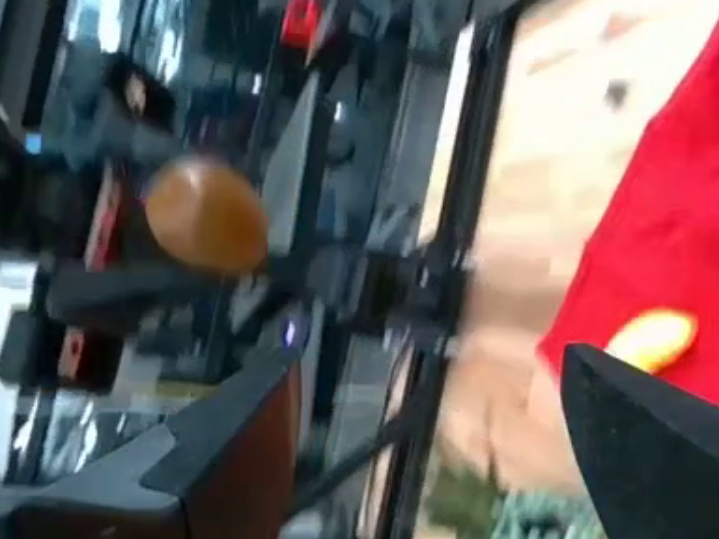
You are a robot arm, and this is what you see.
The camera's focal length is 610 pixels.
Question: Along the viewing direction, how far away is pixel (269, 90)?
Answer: In this image, the depth of pixel (269, 90) is roughly 376.6 centimetres.

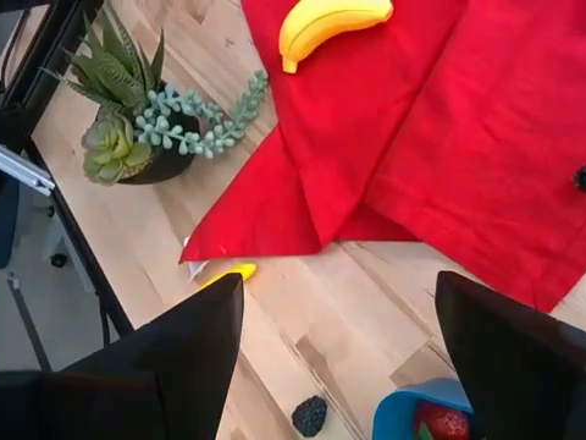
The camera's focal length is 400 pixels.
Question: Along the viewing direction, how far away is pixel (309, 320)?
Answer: In this image, the depth of pixel (309, 320) is roughly 30.1 centimetres.

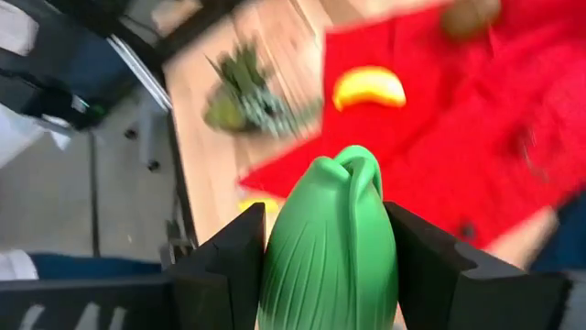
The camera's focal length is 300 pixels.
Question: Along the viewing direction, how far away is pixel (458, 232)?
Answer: In this image, the depth of pixel (458, 232) is roughly 31.7 centimetres.

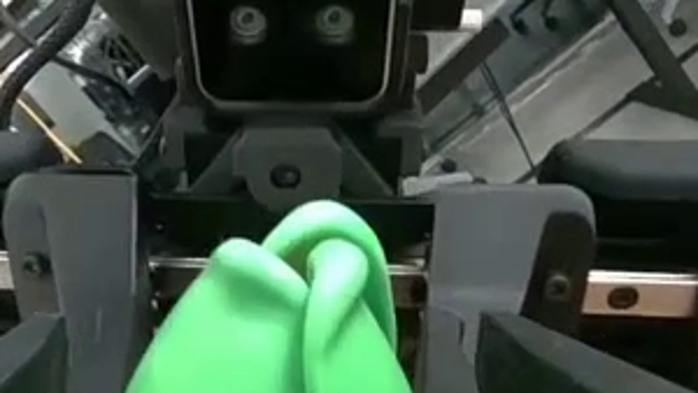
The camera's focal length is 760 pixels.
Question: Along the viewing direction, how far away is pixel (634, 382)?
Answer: In this image, the depth of pixel (634, 382) is roughly 8.5 centimetres.

